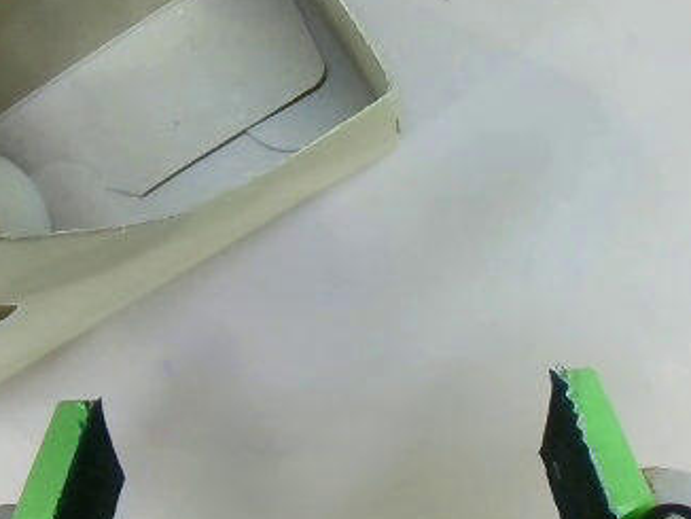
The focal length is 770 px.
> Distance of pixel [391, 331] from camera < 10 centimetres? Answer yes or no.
No
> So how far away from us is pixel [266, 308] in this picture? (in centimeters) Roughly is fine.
24
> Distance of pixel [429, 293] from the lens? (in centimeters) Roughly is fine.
24
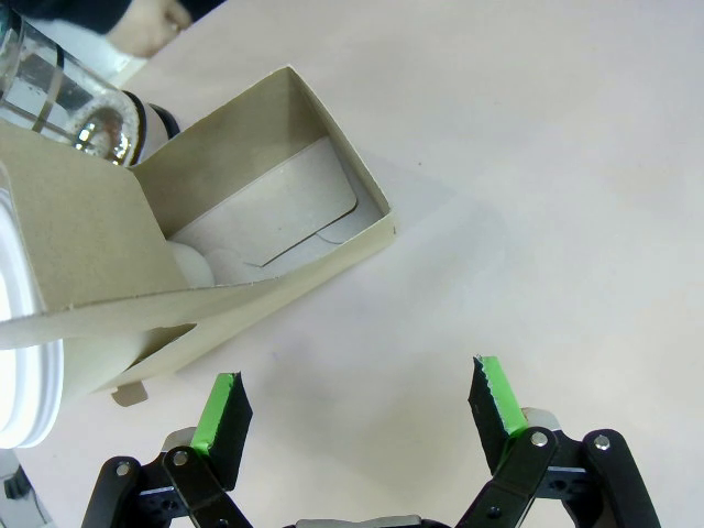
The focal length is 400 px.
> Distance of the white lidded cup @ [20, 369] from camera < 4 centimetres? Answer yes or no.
No
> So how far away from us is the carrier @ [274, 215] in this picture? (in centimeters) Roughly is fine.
25
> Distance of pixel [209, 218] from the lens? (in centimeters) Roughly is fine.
26
